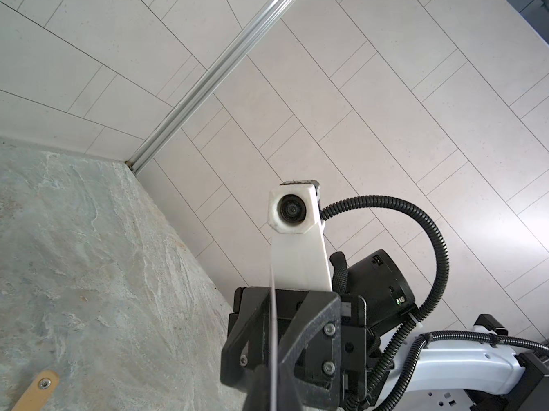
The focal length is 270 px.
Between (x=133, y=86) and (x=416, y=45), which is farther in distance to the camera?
(x=416, y=45)

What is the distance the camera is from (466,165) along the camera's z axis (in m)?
0.675

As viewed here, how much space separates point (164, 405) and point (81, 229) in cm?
31.9

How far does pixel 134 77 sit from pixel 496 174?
2.818 feet

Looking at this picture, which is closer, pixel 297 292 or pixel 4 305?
pixel 297 292

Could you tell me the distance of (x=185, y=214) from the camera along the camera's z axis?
813 millimetres

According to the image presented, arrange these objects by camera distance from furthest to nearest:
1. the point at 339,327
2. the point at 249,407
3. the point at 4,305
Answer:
the point at 4,305
the point at 339,327
the point at 249,407

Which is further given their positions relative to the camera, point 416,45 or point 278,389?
point 416,45

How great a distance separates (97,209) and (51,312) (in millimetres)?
248

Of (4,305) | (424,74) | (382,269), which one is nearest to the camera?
(382,269)

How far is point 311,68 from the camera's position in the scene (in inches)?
29.03

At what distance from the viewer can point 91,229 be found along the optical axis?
506 mm

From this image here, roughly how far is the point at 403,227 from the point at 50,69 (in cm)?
79.8

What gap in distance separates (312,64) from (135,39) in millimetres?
415

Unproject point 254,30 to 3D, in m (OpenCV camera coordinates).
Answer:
(-0.054, -0.427, 0.748)

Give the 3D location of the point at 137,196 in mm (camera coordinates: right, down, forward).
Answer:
(-355, -19, 708)

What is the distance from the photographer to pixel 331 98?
0.730 m

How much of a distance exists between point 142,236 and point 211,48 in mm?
466

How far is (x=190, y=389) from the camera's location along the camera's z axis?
0.443 meters

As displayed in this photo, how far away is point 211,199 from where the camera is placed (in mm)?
797

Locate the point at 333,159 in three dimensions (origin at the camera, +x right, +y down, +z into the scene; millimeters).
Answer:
(154, -110, 732)

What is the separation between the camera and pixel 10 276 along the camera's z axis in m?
0.342

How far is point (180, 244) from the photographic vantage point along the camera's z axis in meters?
0.724
